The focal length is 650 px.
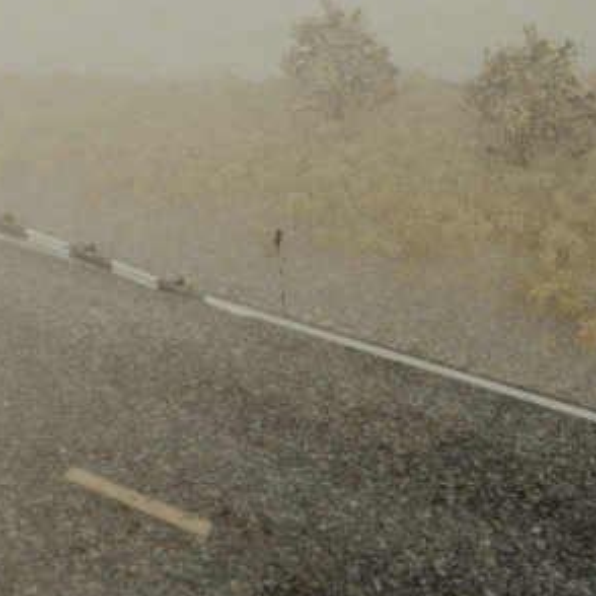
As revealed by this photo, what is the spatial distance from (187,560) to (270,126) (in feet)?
36.8

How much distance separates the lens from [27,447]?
10.4 m

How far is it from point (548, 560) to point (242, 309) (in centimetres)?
634

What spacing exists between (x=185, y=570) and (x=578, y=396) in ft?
20.3

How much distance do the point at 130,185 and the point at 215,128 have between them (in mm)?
3040

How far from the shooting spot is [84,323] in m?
12.2

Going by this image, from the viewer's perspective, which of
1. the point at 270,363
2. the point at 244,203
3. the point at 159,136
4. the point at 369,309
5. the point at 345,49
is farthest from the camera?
the point at 159,136

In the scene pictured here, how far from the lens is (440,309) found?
12106 millimetres

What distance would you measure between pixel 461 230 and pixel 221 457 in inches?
269

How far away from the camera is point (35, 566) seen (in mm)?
9208

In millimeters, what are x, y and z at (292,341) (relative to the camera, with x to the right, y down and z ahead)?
(-26, 649, 11579)

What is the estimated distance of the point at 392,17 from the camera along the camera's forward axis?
2492cm

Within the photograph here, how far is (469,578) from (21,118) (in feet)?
50.5

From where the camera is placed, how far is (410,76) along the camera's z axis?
18.9 m

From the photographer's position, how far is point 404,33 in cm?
2345

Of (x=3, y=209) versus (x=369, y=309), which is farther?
(x=3, y=209)

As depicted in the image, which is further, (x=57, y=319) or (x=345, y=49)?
(x=345, y=49)

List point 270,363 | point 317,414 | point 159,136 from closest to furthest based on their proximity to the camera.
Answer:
1. point 317,414
2. point 270,363
3. point 159,136

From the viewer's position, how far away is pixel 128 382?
36.5ft

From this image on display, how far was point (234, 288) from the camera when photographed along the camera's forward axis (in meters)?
12.9

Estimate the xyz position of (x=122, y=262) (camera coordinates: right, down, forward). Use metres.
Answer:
(-3.40, -0.83, 13.67)

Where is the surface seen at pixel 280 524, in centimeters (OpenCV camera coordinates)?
(-14, 277, 922)

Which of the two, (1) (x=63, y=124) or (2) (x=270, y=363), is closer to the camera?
(2) (x=270, y=363)
